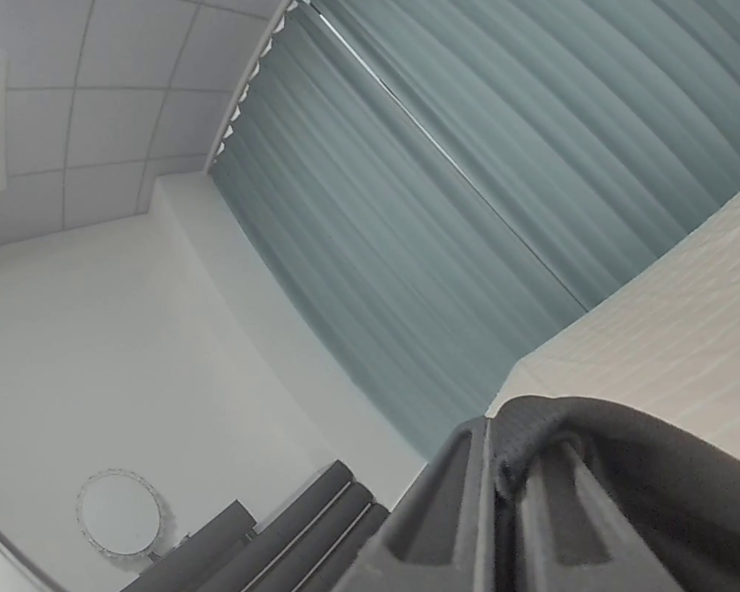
Seen from the camera, the spot at (208,84) lies at a depth of 2.36 metres.
The depth of the spot at (322,306) is 2.71 metres.
In this image, the depth of the spot at (372,434) is roughly 2.62 metres.
Of the spot at (659,399) and the spot at (266,417), the camera is farther from the spot at (266,417).
The photo places the spot at (249,162) at a depth of 2.74 metres.
Looking through the camera, the spot at (319,396) is about 2.60 metres away.
